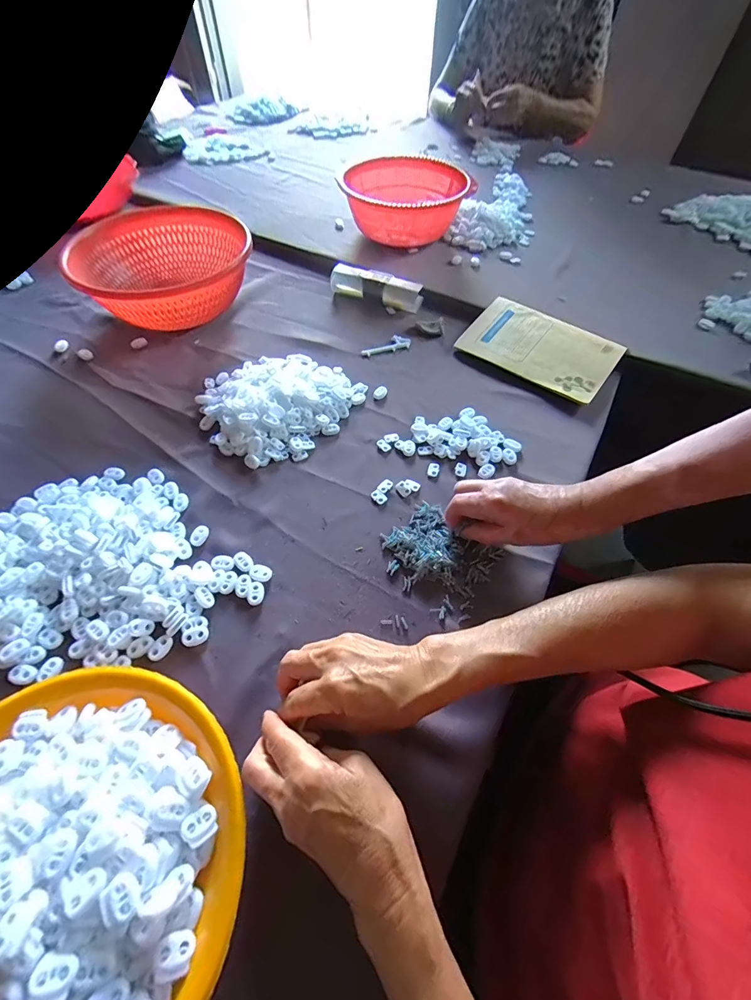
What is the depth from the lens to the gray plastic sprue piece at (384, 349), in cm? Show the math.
Edge pixels: (360, 353), (410, 340)
Real size across the view ≈ 7.9 cm
Size in the image = √((410 − 360)² + (353 − 340)²) = 52 px
Focal length ≈ 400 px
Distance = focal length × real size / size in the image = 400 × 7.9 / 52 = 60.8 cm
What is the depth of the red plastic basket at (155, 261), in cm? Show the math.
Edge pixels: (59, 264), (245, 270)
Real size across the view ≈ 29.5 cm
Size in the image = √((245 − 59)² + (270 − 264)²) = 186 px
Distance = focal length × real size / size in the image = 400 × 29.5 / 186 = 63.4 cm
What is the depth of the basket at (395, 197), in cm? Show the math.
Edge pixels: (337, 183), (471, 183)
Real size across the view ≈ 24.7 cm
Size in the image = 471 − 337 = 134 px
Distance = focal length × real size / size in the image = 400 × 24.7 / 134 = 73.7 cm
